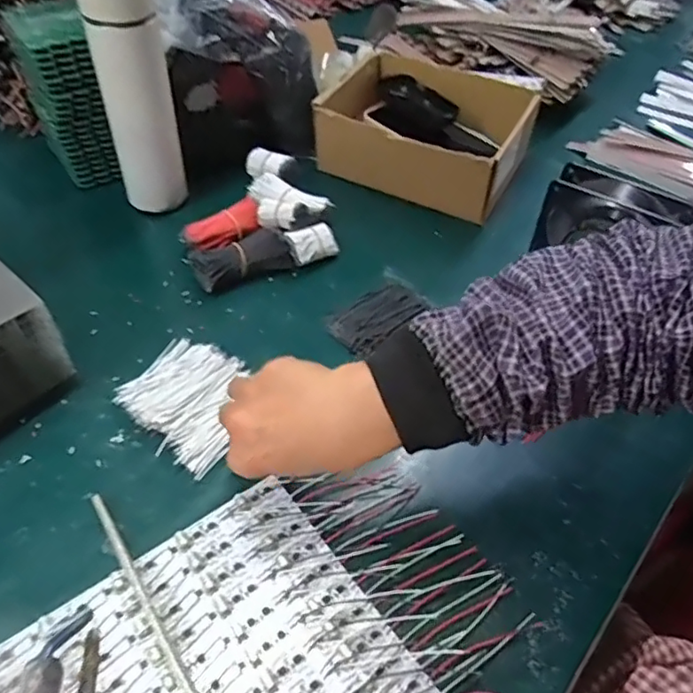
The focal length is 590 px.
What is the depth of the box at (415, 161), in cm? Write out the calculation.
Edges: (313, 100), (517, 168)
True span ≈ 25.4 cm
Span in pixels = √((517 - 313)² + (168 - 100)²) = 215 px
Depth = focal length · true span / span in pixels = 590 · 25.4 / 215 = 69.7 cm
